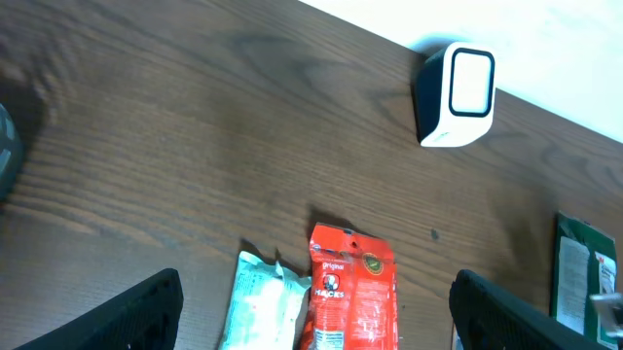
left-right and up-down from the gripper's centerline to the larger red snack packet at x=351, y=321 = Right: 4.1 centimeters, down: 21.3 centimeters
claw alignment to the green packet at x=269, y=291 = Left: 4.5 centimeters, down: 17.2 centimeters
gripper advance to level with the green packet at x=269, y=291 = 16.2 centimeters
the larger red snack packet at x=351, y=321 distance along gripper axis = 16.1 centimeters
